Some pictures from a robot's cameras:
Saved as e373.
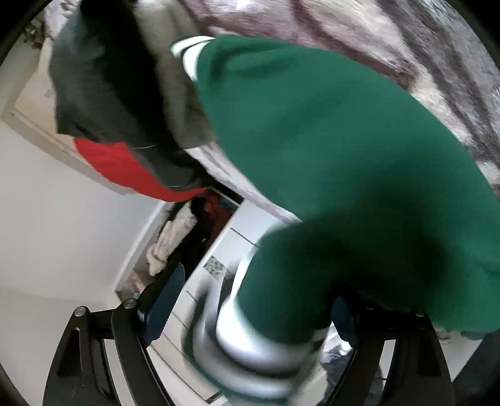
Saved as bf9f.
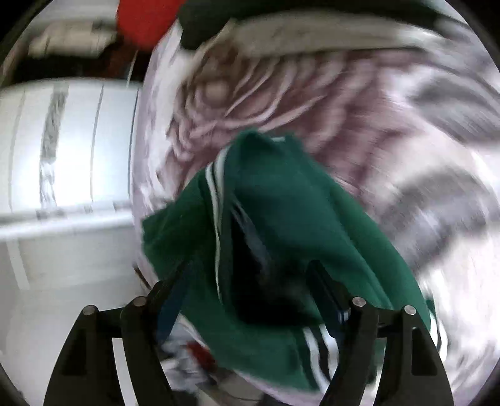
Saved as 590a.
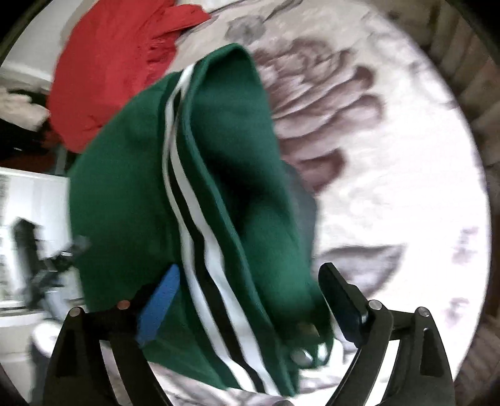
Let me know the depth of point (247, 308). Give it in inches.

3.7

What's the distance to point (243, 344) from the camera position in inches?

3.7

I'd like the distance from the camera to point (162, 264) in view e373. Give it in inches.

72.2

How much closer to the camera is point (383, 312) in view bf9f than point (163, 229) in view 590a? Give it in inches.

2.0

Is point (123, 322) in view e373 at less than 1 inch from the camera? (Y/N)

N

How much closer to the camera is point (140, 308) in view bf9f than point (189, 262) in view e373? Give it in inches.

68.4

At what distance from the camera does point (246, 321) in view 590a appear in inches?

3.7

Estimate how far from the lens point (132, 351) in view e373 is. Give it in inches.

1.7

